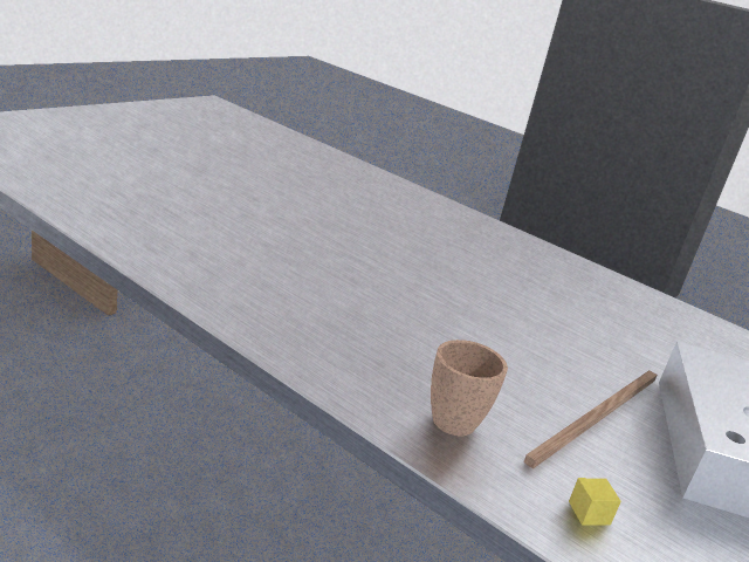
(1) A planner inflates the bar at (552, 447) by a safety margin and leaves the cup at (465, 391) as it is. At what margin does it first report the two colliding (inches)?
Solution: 2.0
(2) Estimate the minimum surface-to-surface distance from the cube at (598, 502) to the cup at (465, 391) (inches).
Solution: 4.1
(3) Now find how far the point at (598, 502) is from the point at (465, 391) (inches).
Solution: 5.9
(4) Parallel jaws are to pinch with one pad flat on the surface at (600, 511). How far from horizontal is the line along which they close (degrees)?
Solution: 0
